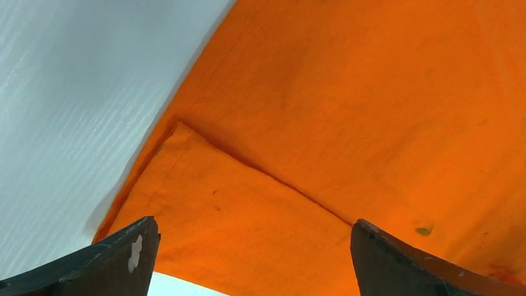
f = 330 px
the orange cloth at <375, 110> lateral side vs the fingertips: right
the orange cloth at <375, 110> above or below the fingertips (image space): above
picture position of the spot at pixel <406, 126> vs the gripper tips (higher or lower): higher
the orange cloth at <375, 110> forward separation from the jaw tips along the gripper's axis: 0.123 m
